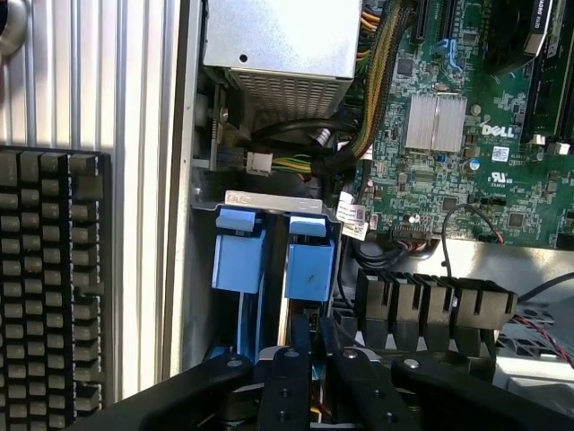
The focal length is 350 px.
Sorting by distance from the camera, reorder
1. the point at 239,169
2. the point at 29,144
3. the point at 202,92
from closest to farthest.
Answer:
the point at 202,92, the point at 239,169, the point at 29,144

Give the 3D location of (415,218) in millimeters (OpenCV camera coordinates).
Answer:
(110, -1, 299)

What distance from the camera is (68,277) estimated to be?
0.992ft

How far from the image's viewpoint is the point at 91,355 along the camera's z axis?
1.019 ft

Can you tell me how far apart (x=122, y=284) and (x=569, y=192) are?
0.408 meters

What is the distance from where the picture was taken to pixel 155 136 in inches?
12.56

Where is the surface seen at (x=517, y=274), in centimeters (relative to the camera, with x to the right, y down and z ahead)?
(20.8, 4.9, 31.6)

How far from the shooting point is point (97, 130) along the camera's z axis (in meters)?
0.319

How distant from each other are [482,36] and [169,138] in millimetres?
275

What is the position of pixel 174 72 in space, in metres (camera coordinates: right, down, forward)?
(-0.099, -0.131, 0.311)

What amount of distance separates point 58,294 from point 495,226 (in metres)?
0.380

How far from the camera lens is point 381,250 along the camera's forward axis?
306 mm

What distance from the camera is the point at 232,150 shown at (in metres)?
0.175

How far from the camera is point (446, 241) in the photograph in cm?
31.0

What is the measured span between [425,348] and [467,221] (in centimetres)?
12.5

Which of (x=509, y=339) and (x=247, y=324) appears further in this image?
(x=509, y=339)

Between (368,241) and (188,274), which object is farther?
(368,241)

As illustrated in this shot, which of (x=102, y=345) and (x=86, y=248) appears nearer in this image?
(x=86, y=248)

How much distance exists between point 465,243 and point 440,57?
15.8 centimetres

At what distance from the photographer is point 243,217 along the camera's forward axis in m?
0.161

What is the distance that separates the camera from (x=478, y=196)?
0.296 meters

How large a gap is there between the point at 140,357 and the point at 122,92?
0.254m

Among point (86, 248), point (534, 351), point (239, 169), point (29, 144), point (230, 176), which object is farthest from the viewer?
point (29, 144)
